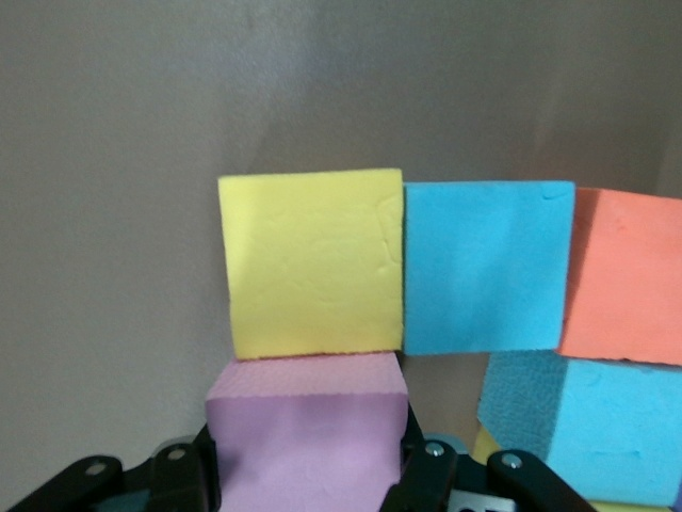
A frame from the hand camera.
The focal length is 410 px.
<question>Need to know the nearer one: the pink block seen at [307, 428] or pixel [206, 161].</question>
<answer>the pink block seen at [307, 428]</answer>
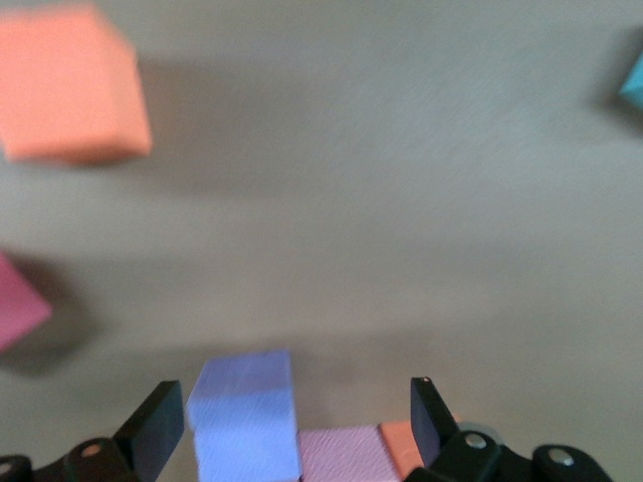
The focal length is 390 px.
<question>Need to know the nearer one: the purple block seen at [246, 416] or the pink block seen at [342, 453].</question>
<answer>the purple block</answer>
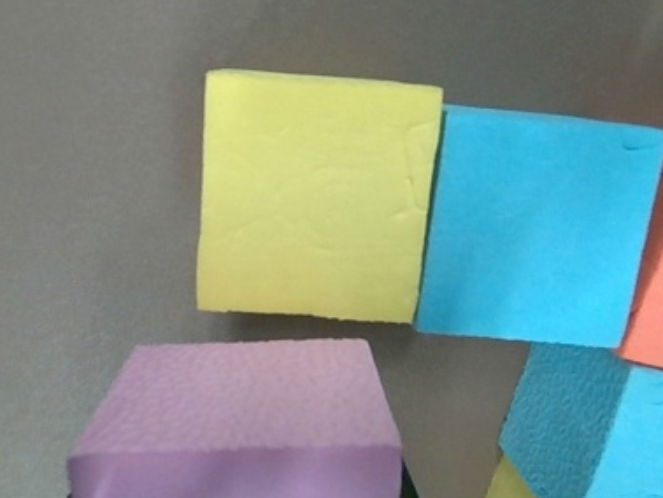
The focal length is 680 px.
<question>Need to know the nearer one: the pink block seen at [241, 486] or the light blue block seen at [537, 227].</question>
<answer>the pink block</answer>
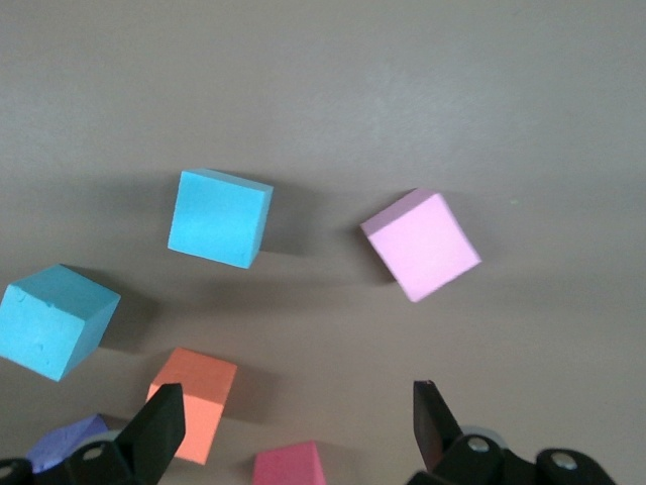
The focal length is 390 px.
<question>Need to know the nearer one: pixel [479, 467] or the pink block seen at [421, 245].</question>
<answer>pixel [479, 467]</answer>
